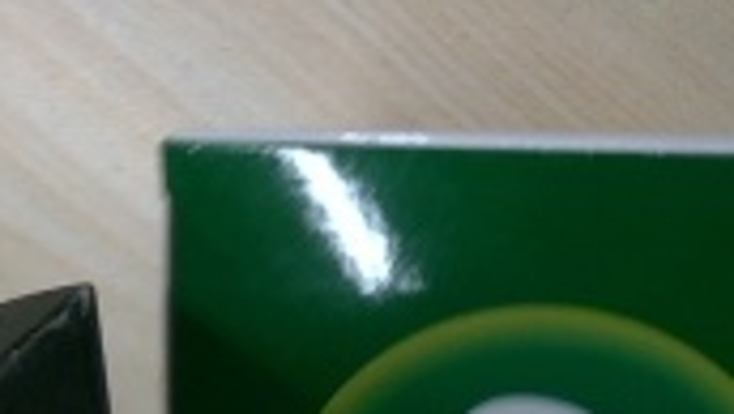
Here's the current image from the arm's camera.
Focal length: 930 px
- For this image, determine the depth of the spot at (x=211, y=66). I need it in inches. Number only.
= 6.6
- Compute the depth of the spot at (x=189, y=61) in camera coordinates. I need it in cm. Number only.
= 16.9
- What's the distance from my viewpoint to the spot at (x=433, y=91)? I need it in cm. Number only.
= 16.2
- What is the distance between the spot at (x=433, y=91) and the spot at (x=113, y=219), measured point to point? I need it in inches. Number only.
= 2.5
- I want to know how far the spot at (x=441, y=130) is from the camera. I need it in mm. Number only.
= 162
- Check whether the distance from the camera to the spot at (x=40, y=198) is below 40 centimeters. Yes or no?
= Yes
